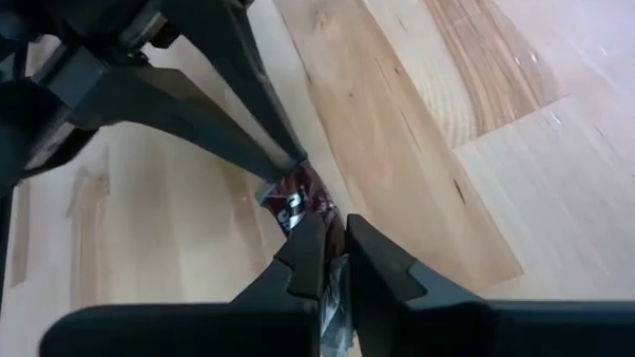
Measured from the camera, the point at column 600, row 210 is 10.7 centimetres away.
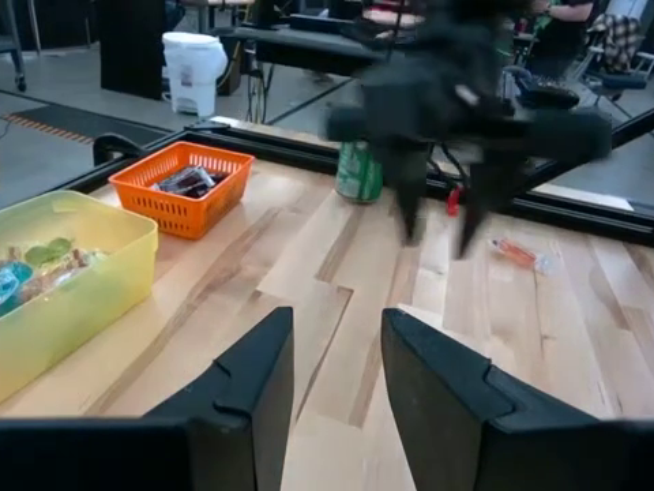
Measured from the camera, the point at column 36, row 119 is 330.4 centimetres away.
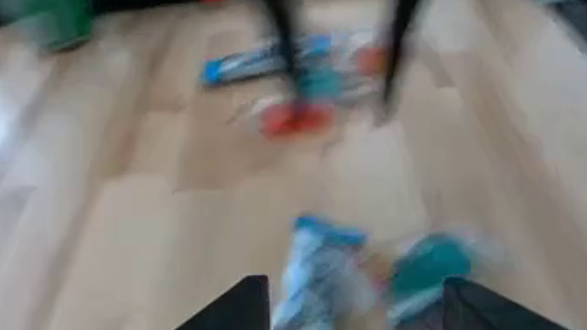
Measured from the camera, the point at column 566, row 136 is 31.7 centimetres away.
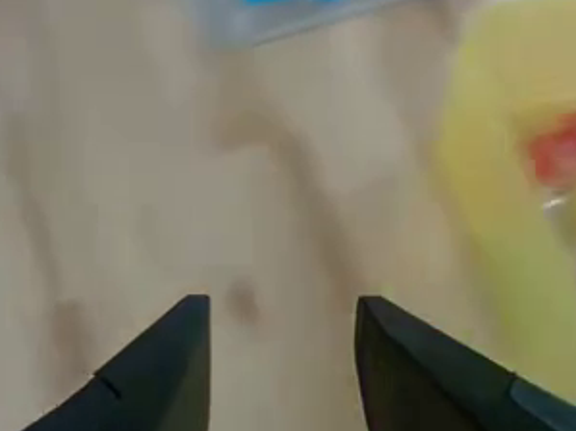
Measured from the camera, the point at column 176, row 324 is 9.0 centimetres away.
